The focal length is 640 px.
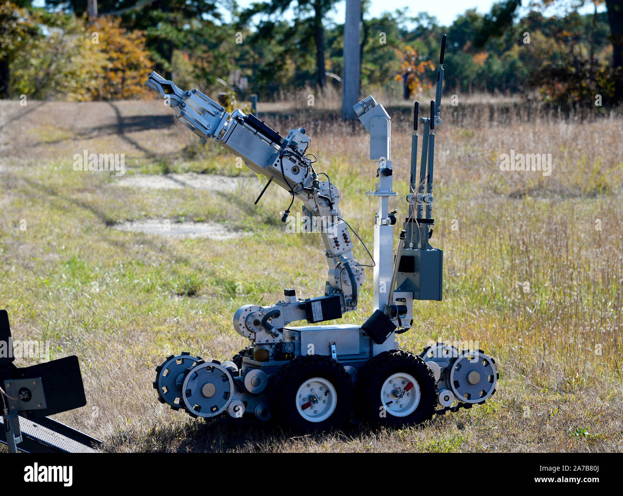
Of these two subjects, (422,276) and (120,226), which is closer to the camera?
(422,276)

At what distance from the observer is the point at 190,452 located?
4055 mm

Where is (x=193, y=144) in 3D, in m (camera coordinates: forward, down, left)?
(17.19, -2.77, 3.14)

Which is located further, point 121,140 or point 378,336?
point 121,140

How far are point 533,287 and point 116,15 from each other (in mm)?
31048

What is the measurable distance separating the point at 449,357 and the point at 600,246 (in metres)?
4.55

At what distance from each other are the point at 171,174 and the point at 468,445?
1239cm

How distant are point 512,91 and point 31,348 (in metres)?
35.6

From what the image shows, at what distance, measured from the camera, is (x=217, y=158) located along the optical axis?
16.2 meters

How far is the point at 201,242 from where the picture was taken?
10.0m

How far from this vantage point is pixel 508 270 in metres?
7.26

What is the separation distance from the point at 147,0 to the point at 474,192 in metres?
23.6

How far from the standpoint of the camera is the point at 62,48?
86.6ft

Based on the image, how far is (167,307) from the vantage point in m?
7.00

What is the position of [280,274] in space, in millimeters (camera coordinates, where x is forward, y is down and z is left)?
(8273, 344, 403)

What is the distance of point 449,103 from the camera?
22.4 metres

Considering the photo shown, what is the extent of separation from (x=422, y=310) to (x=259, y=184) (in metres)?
7.52

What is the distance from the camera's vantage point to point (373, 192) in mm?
4359

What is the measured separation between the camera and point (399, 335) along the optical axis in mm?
6137

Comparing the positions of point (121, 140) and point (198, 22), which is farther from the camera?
point (198, 22)
